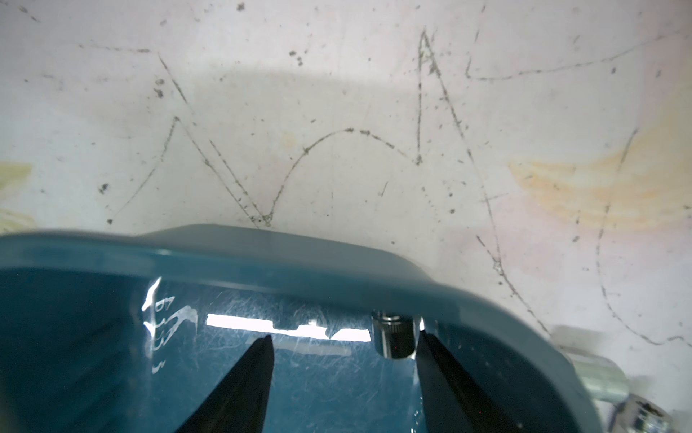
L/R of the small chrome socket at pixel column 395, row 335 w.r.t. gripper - right
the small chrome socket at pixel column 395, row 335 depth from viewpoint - 9.9 centimeters
